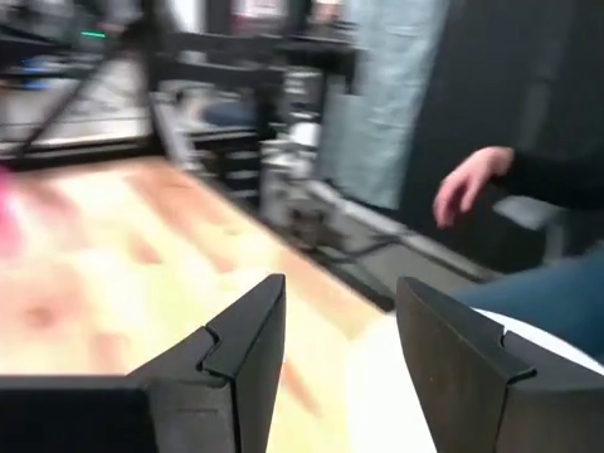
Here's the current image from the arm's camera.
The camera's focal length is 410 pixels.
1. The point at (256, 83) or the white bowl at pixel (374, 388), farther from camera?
The point at (256, 83).
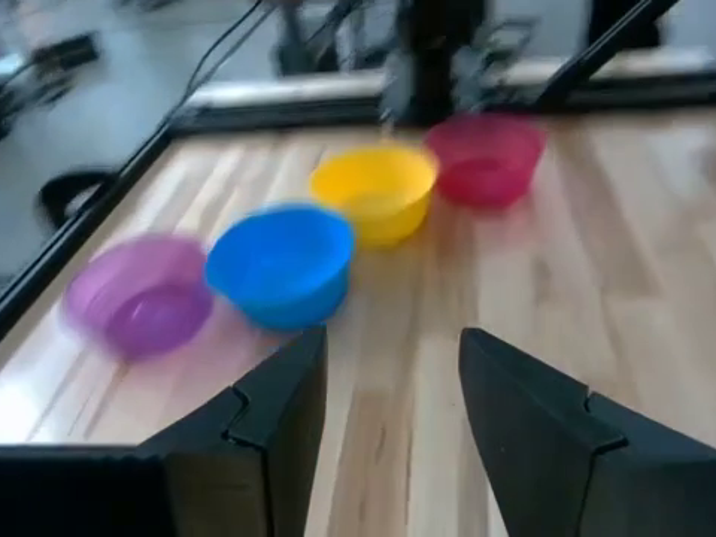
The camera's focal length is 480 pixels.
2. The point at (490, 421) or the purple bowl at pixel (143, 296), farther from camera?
The purple bowl at pixel (143, 296).
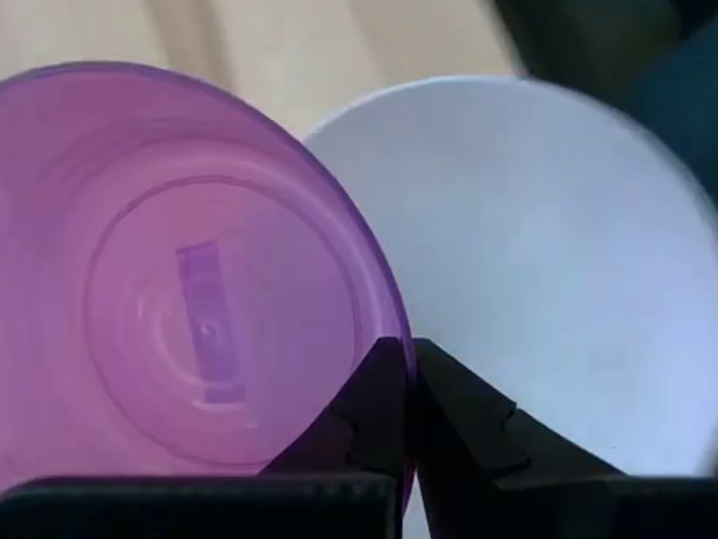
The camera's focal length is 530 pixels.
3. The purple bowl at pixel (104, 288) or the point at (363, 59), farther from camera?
The point at (363, 59).
